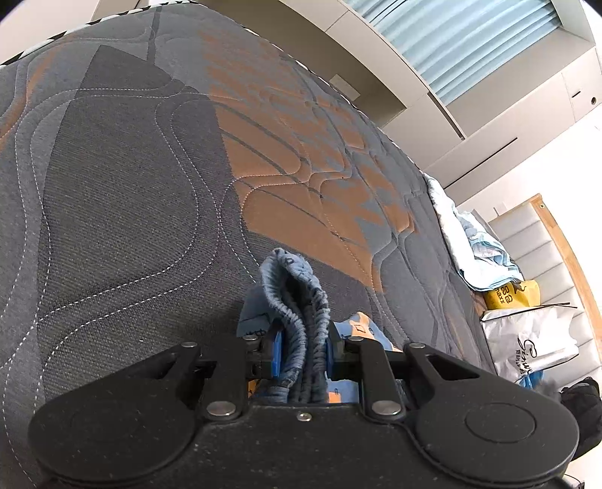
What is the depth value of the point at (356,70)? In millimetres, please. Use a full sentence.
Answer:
The camera is separated from the point at (356,70) by 1682 millimetres.
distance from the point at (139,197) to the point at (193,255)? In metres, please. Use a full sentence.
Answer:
The vector from the point at (139,197) to the point at (193,255) has a length of 0.076 metres.
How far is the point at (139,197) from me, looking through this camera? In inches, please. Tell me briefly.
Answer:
The point at (139,197) sits 8.6 inches from the camera.
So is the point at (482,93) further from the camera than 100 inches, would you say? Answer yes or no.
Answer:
No
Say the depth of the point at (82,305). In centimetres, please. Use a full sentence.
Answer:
The z-distance from the camera to the point at (82,305) is 14.7 centimetres.
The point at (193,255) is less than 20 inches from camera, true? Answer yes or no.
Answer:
Yes
